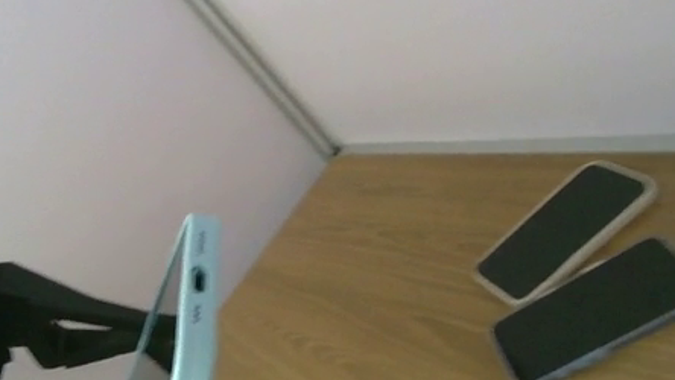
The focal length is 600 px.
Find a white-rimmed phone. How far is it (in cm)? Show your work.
Location: (566, 228)
Edge pixels: (493, 292), (633, 170)
Size in pixels = √((633 − 493)² + (292 − 170)²) = 186 px
Physical size ≈ 15.5 cm
Depth = focal length × physical size / size in pixels = 600 × 15.5 / 186 = 50.0 cm
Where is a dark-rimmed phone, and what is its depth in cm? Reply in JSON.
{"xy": [601, 310], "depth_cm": 44.3}
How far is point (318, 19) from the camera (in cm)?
71.3
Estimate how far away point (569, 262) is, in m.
0.49
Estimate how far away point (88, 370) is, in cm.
84.1
